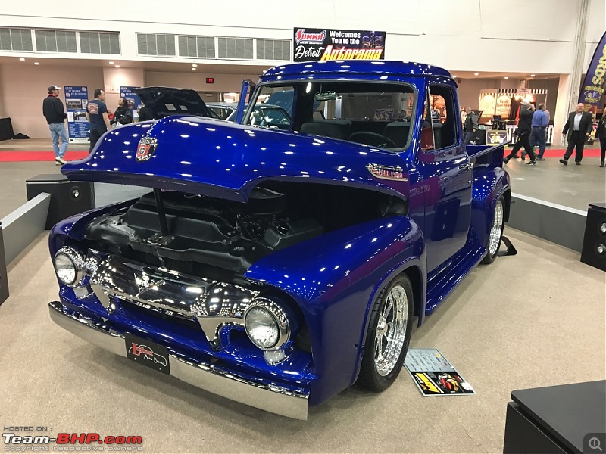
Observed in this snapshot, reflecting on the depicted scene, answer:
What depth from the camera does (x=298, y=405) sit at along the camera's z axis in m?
2.03

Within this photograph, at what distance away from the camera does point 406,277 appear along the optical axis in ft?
8.96

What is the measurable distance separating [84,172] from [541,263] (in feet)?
15.7

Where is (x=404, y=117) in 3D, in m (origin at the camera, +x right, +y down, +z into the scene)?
(0.72, -0.77, 3.32)

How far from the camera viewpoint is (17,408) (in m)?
2.63

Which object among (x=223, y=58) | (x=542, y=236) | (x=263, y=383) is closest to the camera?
(x=263, y=383)

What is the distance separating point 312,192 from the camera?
3.07m

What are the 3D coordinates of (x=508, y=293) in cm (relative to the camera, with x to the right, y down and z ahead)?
(193, 62, 442)

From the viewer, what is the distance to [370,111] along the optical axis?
3795mm

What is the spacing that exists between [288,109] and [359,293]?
7.40 ft

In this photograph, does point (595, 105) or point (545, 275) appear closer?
point (545, 275)

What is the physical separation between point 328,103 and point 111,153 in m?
1.88

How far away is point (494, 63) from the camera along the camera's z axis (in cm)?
2033

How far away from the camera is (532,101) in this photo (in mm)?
21641

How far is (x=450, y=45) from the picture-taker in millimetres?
19641

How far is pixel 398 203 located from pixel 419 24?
18503 mm

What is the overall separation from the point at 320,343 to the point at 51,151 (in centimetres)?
1668

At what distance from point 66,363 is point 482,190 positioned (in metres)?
3.79

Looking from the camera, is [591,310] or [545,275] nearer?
[591,310]

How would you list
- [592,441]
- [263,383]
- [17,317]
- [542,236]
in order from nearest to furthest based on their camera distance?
1. [592,441]
2. [263,383]
3. [17,317]
4. [542,236]

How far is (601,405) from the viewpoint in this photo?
5.20 ft

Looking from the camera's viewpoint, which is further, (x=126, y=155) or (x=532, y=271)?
(x=532, y=271)

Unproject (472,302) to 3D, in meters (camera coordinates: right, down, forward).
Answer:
(1.51, 0.67, 4.20)
